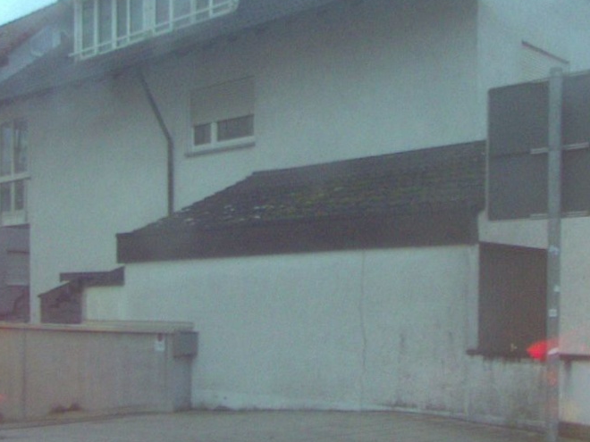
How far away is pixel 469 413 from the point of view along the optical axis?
1103 cm

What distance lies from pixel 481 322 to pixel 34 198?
14.7m

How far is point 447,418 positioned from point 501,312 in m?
1.72

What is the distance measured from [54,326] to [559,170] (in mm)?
9421

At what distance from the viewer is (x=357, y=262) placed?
12.2m

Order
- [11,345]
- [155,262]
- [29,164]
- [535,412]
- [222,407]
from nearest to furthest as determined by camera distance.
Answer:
[535,412], [222,407], [155,262], [11,345], [29,164]

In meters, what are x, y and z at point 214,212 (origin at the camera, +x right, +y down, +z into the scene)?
(-1.35, -0.14, 14.83)

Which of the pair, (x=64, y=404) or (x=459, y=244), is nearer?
(x=459, y=244)

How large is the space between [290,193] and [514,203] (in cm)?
473

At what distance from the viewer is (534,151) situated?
412 inches

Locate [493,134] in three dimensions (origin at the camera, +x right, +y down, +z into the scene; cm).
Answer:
(226, -95, 1082)

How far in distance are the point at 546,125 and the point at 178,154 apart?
33.7 feet

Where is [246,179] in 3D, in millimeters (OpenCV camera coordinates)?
(-973, -768, 17216)

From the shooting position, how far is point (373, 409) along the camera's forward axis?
11677 millimetres

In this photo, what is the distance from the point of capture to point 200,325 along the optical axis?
13.8 m

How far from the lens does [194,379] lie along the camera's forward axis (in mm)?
13833

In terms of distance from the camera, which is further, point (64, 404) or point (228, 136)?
point (228, 136)

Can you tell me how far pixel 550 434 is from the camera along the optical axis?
9923 mm

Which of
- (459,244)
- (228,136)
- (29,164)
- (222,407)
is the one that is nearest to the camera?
(459,244)

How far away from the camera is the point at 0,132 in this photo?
23895 mm

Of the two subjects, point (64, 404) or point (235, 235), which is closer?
point (235, 235)

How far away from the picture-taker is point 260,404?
1305cm

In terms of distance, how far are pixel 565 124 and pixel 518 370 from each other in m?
2.76
